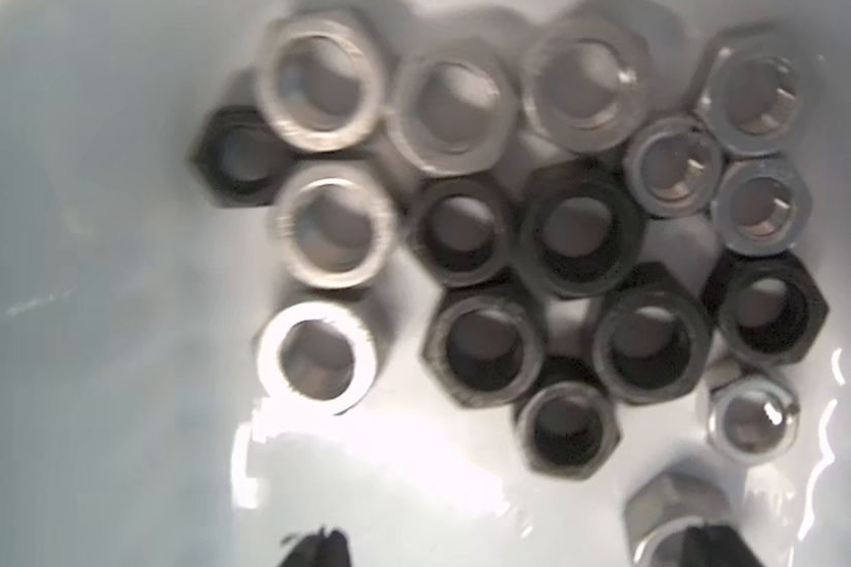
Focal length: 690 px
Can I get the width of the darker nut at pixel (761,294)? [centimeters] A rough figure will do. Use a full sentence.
To fit around the darker nut at pixel (761,294), the fingers should spread 2 cm.
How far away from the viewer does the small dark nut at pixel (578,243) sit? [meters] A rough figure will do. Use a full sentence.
The range from the camera to the small dark nut at pixel (578,243) is 0.14 m.
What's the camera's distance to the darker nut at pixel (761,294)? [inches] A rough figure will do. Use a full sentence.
The darker nut at pixel (761,294) lies at roughly 6 in from the camera.
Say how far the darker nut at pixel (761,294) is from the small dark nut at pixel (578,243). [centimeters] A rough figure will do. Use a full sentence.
distance from the darker nut at pixel (761,294) to the small dark nut at pixel (578,243) is roughly 4 cm
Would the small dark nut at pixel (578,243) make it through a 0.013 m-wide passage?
no
